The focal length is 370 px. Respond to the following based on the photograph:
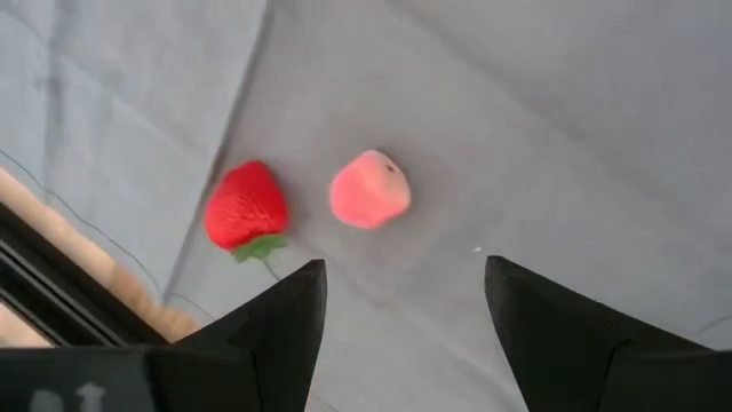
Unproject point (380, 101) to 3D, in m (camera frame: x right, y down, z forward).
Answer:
(0.004, -0.046, 0.157)

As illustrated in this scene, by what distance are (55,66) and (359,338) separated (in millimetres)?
232

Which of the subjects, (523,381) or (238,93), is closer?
(523,381)

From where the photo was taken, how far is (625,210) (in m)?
0.142

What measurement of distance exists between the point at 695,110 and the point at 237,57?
0.593ft

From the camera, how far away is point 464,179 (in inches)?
6.20

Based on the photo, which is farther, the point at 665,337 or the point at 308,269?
the point at 308,269

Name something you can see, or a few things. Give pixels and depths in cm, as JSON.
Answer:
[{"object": "red strawberry", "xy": [245, 206], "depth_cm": 17.1}]

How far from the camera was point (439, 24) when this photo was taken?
138 millimetres

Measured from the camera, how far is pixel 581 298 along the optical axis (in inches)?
3.05

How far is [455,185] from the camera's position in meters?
0.160

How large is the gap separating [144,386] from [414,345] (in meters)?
0.180

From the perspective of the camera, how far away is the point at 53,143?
0.234 m

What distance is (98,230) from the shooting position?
9.98 inches

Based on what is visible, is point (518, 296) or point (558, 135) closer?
point (518, 296)

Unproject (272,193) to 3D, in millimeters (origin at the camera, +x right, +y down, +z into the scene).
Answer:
(-47, -8, 179)

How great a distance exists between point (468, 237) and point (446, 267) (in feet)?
0.063

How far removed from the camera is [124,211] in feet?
0.777
